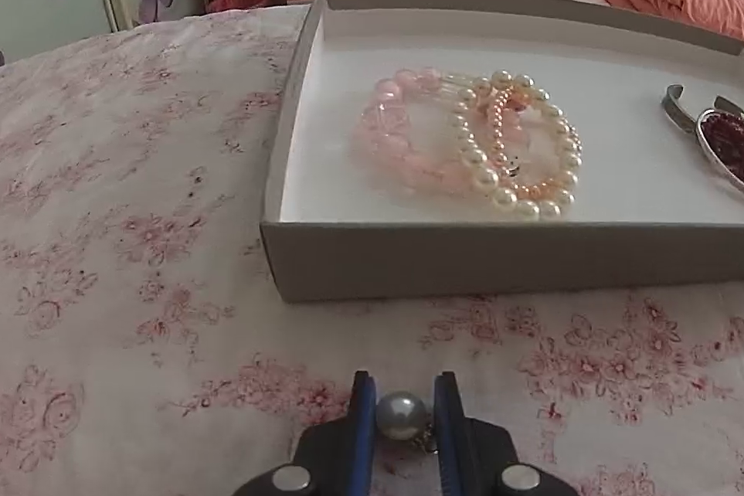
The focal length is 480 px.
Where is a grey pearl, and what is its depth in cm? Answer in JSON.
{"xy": [402, 417], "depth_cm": 11.6}
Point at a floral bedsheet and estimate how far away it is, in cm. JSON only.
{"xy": [20, 310], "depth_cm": 14.0}
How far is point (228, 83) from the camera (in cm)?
23.8
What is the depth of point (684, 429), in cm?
12.1
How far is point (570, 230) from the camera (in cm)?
12.5
